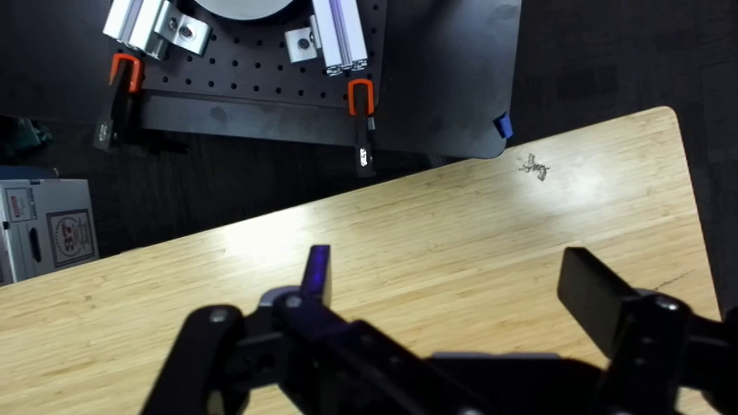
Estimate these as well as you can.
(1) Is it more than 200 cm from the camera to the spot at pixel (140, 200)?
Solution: No
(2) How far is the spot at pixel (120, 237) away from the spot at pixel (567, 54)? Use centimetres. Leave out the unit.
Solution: 149
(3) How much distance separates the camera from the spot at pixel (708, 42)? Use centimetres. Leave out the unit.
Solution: 132
